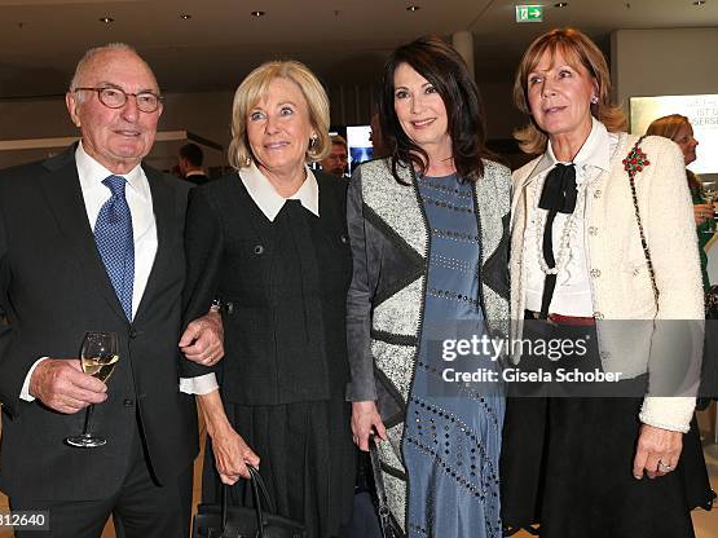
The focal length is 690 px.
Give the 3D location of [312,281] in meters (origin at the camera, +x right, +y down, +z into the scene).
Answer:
(-0.13, 0.04, 2.00)

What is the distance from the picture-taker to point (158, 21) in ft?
33.0

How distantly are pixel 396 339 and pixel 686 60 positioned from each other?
12324mm

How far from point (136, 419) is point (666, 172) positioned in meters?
1.62

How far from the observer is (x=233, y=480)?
6.38 feet

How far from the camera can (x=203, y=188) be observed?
2023mm

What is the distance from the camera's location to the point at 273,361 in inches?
77.4

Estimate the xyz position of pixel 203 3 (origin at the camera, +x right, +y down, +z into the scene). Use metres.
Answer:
(-2.07, -3.55, 9.23)

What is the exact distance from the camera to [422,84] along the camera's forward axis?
2.03m

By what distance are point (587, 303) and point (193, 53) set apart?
38.6 ft

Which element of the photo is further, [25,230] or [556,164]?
[556,164]

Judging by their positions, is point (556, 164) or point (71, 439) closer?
point (71, 439)

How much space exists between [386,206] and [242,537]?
101cm

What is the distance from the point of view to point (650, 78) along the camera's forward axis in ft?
40.2

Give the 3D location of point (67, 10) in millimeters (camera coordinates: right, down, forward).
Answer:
(-3912, -3468, 9279)

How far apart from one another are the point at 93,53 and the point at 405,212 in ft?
3.34

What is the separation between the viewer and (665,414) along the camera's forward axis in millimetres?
1892

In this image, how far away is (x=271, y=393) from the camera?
77.4 inches

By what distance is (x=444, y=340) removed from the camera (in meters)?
2.01

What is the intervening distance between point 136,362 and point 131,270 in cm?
25
